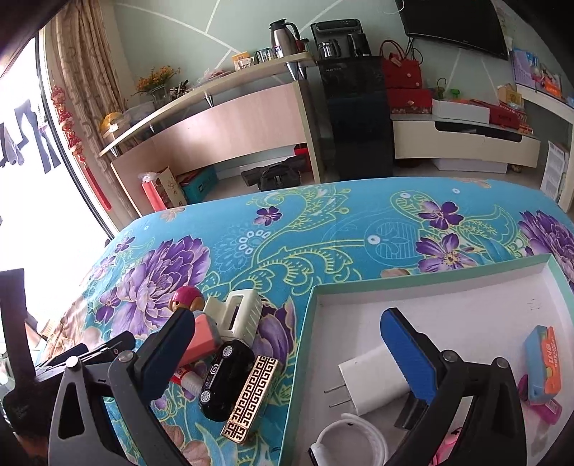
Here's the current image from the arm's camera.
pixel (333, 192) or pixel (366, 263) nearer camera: pixel (366, 263)
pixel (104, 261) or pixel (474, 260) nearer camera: pixel (474, 260)
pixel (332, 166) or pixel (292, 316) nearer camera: pixel (292, 316)
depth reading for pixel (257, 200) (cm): 36.8
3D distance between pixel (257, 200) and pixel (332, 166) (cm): 117.8
